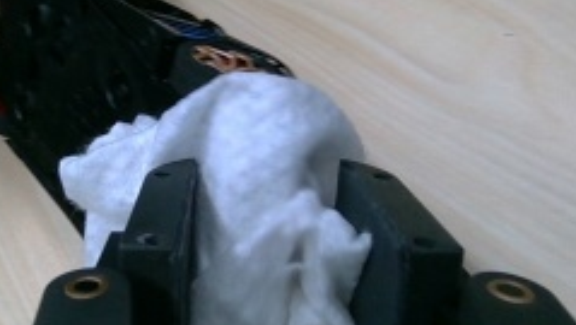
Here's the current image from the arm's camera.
Estimate the depth separation of pixel (533, 51) relative to pixel (369, 213).
7.9 cm
Ranking pixel (244, 25) and the crumpled white wipe at (259, 188) by distance from the camera, which comes out farther?
pixel (244, 25)
which one is more distant pixel (475, 196) or pixel (109, 297)
pixel (475, 196)
which of pixel (519, 299) and pixel (444, 225) does the camera see from farther away
pixel (444, 225)
